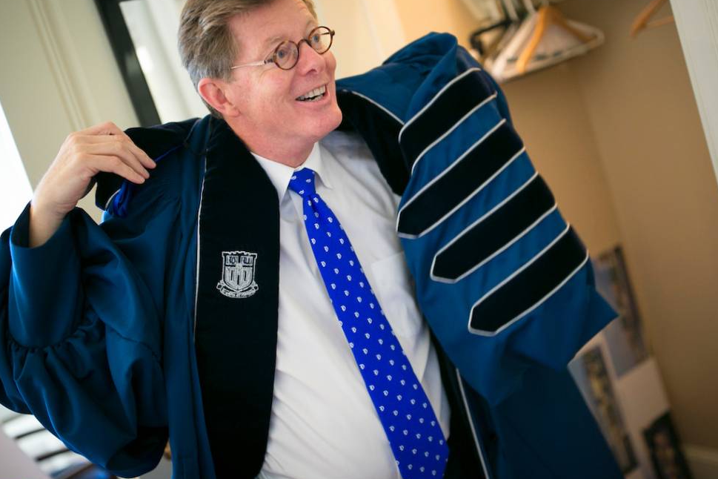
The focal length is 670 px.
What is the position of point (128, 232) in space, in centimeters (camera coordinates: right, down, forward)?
(-42, -1, 125)

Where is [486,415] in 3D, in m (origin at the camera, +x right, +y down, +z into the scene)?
(0.26, 0.36, 1.38)

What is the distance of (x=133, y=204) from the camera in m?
1.26

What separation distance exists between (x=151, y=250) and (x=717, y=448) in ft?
7.11

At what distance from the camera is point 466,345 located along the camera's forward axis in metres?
1.25

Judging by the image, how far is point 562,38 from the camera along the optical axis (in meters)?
1.95

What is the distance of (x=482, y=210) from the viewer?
4.11ft

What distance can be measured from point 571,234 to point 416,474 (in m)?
0.55

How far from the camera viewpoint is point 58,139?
1662 mm

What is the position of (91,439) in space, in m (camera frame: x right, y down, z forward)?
(-0.46, 0.34, 1.17)

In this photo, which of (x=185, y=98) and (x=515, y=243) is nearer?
(x=515, y=243)

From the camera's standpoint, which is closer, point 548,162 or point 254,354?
point 254,354

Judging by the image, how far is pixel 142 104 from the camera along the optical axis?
1802 millimetres

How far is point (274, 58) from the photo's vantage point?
1.23 metres

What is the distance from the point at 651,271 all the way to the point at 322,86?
1659 millimetres

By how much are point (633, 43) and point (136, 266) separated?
1.70 metres

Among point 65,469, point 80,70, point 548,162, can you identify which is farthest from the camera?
point 65,469

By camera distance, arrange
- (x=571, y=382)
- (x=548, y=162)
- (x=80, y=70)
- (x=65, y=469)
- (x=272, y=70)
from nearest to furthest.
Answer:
(x=272, y=70)
(x=571, y=382)
(x=80, y=70)
(x=548, y=162)
(x=65, y=469)

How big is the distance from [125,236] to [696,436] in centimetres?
219

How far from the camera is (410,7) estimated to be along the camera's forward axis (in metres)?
2.01

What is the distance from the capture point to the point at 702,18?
3.76 feet

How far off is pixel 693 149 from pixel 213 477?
174 cm

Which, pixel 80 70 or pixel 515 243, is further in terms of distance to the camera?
pixel 80 70
